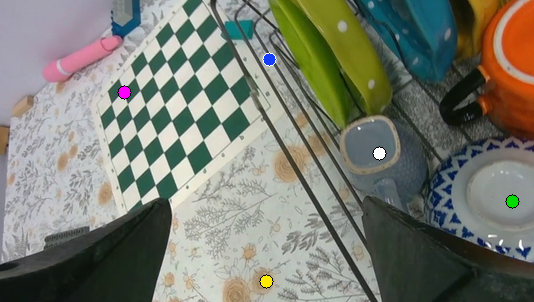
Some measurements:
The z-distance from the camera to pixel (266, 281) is 38.7 centimetres.
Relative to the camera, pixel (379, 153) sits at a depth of 24.1 centimetres.
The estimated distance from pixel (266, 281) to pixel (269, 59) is 28.7 centimetres.
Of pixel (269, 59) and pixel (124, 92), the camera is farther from pixel (124, 92).
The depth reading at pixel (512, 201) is 21.9 centimetres.
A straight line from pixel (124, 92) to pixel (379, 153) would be 53.5 centimetres long.
